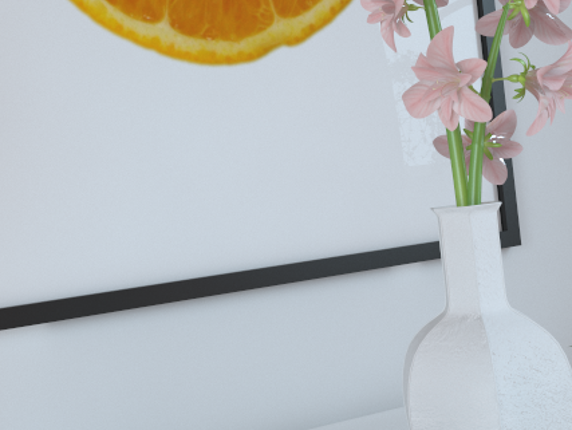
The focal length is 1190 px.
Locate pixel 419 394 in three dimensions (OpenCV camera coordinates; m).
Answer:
(0.10, 0.14, 0.94)

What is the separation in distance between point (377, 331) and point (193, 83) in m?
0.37

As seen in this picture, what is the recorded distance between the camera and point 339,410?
1.38 m

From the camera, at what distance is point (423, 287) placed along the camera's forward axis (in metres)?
1.46

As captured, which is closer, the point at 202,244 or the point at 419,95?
the point at 419,95

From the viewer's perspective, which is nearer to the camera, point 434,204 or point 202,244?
point 202,244

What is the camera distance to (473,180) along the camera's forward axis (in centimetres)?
97

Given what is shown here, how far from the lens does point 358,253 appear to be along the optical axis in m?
1.38

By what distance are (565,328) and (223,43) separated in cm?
62

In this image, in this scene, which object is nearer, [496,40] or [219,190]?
[496,40]

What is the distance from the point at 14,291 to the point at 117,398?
0.53 ft

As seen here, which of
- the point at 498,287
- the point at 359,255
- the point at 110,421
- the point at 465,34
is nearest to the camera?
the point at 498,287

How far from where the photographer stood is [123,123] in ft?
4.02

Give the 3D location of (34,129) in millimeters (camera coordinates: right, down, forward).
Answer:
(-251, -86, 1167)

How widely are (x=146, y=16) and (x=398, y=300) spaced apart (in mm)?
461

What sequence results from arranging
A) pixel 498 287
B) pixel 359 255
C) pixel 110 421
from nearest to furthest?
1. pixel 498 287
2. pixel 110 421
3. pixel 359 255

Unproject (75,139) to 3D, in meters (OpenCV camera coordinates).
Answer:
(-0.21, -0.08, 1.19)

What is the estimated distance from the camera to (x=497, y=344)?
3.04 feet

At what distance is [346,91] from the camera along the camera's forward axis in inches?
54.8

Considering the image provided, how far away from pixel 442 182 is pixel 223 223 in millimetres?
319

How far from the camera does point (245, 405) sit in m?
1.31

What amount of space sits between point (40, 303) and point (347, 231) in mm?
392

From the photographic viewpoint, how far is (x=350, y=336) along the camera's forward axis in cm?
139
